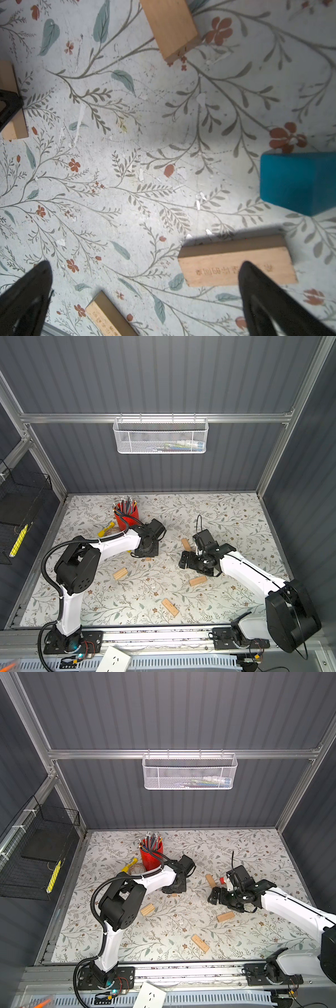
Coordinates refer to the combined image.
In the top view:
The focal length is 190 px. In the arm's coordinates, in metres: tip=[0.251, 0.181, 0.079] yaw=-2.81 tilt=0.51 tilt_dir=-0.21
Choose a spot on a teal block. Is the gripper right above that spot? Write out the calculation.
Teal block: pixel (302, 181)
Where the gripper would land: (180, 211)
Offset right in the picture ≈ 0.071 m
Offset up in the picture ≈ 0.039 m
Picture right, in the arm's axes = (cos(yaw), sin(yaw)) = (cos(-2.81), sin(-2.81)) = (-0.946, -0.326)
Picture up, in the arm's axes = (-sin(yaw), cos(yaw)) = (0.326, -0.946)
Move = offset right · picture right + offset up · picture up = 0.071 · (-0.946, -0.326) + 0.039 · (0.326, -0.946) = (-0.054, -0.060) m
New position = tip + move = (0.251, 0.181) + (-0.054, -0.060) = (0.197, 0.121) m
Distance to move = √((-0.054)² + (-0.060)²) = 0.081 m
Lined up (within 0.02 m)? 0.081 ≥ 0.02, so no
